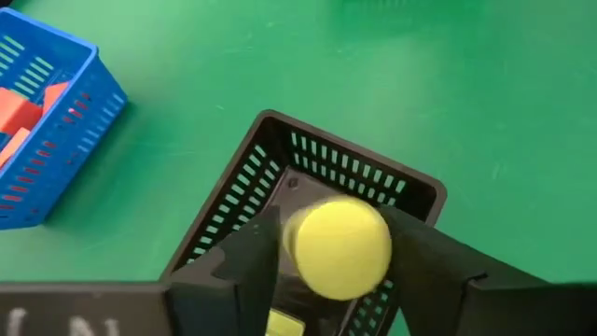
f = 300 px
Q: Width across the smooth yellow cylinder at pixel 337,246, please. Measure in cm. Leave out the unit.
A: 2.7
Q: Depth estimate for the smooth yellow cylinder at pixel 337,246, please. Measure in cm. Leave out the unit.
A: 8.2
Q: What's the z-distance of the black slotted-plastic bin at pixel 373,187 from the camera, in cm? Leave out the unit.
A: 18.1
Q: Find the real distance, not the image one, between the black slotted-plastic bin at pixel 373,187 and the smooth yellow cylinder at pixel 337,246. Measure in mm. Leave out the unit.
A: 105
